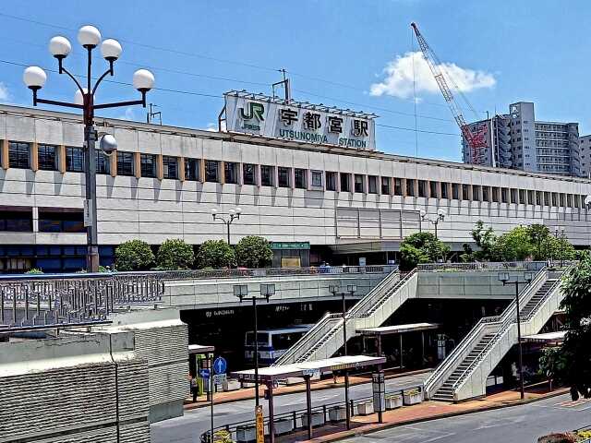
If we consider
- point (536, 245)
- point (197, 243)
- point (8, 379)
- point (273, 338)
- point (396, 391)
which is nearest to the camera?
point (8, 379)

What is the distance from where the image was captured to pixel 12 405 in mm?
6281

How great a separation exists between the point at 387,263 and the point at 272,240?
1219 centimetres

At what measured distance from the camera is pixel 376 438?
1238 inches

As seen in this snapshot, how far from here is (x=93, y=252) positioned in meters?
14.1

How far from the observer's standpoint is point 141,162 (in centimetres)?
6019

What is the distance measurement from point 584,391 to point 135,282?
14.6 m

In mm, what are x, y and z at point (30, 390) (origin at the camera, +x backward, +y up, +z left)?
(-6414, -1389, 2169)

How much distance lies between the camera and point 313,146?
74.4 metres

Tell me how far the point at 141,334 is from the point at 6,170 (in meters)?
47.7

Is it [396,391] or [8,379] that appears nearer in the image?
[8,379]

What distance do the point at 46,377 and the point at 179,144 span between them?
56831 millimetres

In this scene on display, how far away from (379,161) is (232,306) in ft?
110

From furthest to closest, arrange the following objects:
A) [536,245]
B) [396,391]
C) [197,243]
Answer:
[536,245]
[197,243]
[396,391]

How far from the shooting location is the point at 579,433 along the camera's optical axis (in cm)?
2448

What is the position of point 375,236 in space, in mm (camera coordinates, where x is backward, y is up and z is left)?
(-76688, -1493, -7828)

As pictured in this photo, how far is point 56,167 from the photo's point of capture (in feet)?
181

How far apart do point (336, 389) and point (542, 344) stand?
39.7 ft

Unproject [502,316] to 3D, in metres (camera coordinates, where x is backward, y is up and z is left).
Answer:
(-46.97, -5.68, -12.44)

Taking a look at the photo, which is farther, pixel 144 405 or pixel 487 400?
pixel 487 400

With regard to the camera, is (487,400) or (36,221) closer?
(487,400)

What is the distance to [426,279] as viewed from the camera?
55.7m

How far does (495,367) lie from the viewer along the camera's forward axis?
1732 inches
